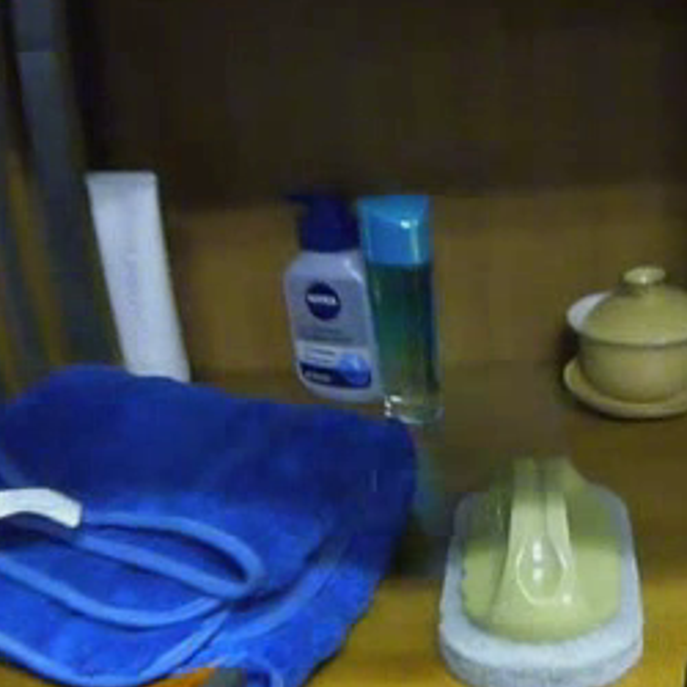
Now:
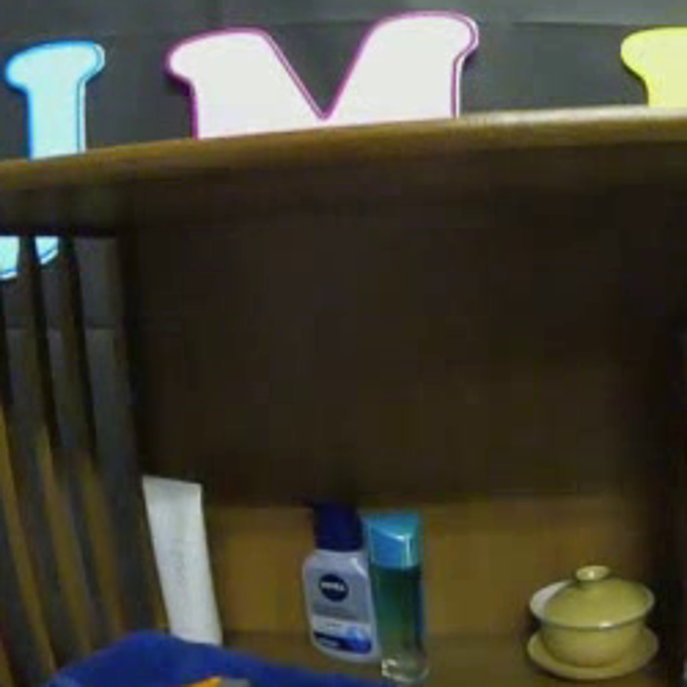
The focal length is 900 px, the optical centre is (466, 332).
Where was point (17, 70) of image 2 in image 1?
out of view
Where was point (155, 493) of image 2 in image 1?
[101, 192]
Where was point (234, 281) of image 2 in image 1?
out of view
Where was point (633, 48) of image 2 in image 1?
out of view
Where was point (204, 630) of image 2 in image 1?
[164, 363]
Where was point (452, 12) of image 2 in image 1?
out of view
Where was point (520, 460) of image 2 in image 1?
[552, 149]
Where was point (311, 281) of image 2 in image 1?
out of view
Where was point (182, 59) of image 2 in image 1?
out of view
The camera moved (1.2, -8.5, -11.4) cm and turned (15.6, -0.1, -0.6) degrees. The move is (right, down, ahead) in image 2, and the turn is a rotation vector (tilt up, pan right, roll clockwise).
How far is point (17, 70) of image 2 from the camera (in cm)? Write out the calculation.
Same point in image 1: out of view, so can't triangulate
Depth ≈ 96.8 cm
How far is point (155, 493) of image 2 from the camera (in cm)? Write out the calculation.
Same point in image 1: (101, 192)
Lens distortion: too large to triangulate
Depth ≈ 59.1 cm
